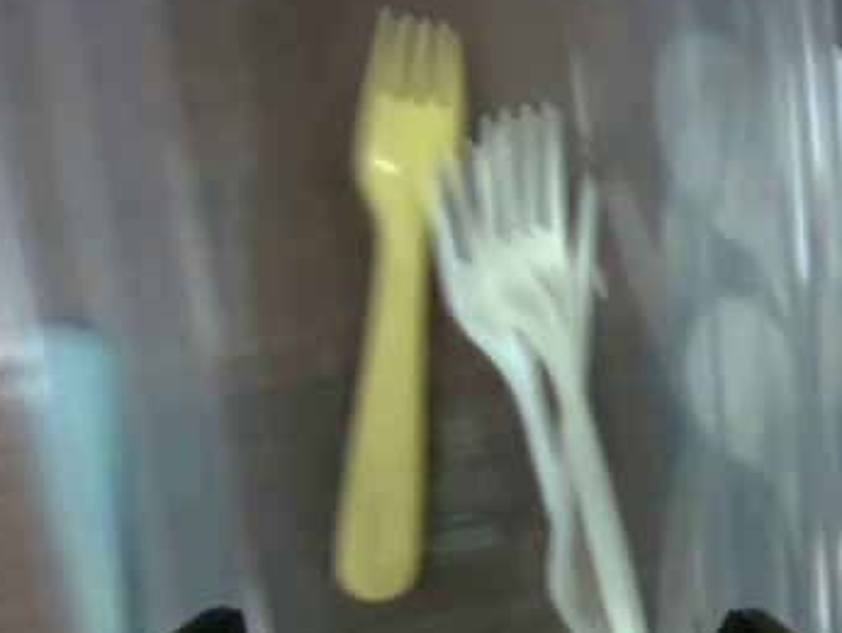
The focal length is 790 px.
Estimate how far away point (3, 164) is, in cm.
20.7
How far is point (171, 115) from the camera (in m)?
0.211
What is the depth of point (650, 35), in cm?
22.1
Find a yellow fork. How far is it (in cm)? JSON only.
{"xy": [412, 88], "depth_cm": 21.5}
